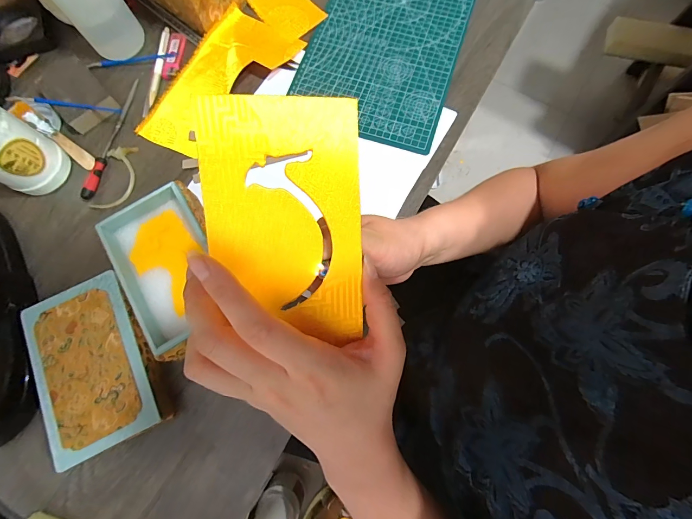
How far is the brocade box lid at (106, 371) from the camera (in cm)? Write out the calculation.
Edges: (48, 298), (118, 444)
True span ≈ 18.2 cm
Span in the image = √((118 - 48)² + (444 - 298)²) = 162 px
Focal length ≈ 320 px
Distance from the camera = focal length × true span / span in the image = 320 × 18.2 / 162 = 36.0 cm
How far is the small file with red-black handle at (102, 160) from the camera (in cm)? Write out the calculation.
Edges: (136, 79), (87, 201)
True span ≈ 18.1 cm
Span in the image = √((136 - 87)² + (201 - 79)²) = 131 px
Distance from the camera = focal length × true span / span in the image = 320 × 18.1 / 131 = 44.2 cm
